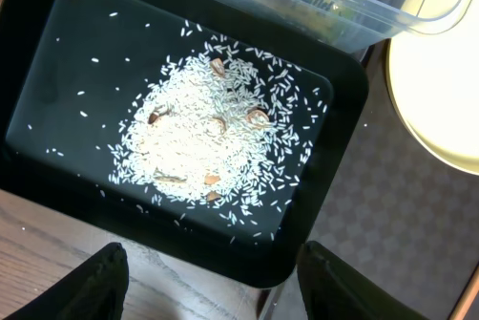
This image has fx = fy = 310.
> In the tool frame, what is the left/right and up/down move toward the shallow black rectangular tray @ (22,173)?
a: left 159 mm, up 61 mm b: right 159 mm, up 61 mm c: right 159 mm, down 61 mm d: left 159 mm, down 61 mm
d
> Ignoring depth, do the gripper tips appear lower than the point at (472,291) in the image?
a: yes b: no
b
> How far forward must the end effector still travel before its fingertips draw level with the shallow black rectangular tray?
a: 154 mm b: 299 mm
a
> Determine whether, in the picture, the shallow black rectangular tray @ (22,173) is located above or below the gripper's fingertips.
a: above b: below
a
